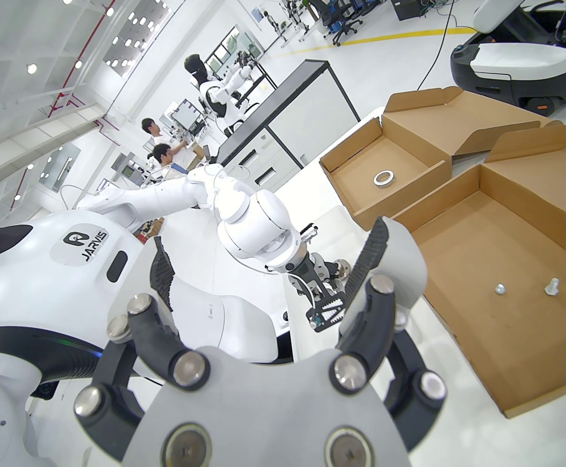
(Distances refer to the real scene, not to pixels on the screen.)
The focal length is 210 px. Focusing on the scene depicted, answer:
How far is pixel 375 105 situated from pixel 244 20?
4066 mm

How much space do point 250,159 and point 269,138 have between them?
0.435 feet

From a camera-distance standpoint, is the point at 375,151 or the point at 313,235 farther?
the point at 375,151

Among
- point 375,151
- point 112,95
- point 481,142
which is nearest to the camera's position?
point 481,142

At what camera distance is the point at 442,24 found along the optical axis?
6.606 ft

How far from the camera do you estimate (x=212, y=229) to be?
11.361 feet

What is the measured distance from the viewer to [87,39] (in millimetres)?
4228

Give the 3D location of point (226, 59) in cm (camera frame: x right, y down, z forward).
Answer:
(-101.0, -364.9, 452.3)

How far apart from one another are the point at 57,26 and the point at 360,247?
20.832 ft

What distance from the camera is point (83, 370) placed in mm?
309

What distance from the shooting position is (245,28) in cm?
427.5

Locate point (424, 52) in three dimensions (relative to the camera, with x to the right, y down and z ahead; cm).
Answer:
(157.7, -179.7, 200.5)

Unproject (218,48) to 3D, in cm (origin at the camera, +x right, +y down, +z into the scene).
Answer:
(-114.2, -379.7, 438.4)

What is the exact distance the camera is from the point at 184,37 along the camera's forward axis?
4.359 m

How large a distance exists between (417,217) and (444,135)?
22.7 cm

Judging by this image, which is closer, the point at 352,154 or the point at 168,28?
the point at 352,154

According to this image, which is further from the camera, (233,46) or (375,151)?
(233,46)

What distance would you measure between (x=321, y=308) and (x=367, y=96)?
2733mm

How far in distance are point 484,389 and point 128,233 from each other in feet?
2.109

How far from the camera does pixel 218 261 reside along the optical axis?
2796 mm

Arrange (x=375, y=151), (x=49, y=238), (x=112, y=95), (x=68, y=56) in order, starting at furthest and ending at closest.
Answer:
(x=112, y=95) > (x=68, y=56) > (x=375, y=151) > (x=49, y=238)

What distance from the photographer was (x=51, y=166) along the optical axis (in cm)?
495.0

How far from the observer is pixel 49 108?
470.3 centimetres
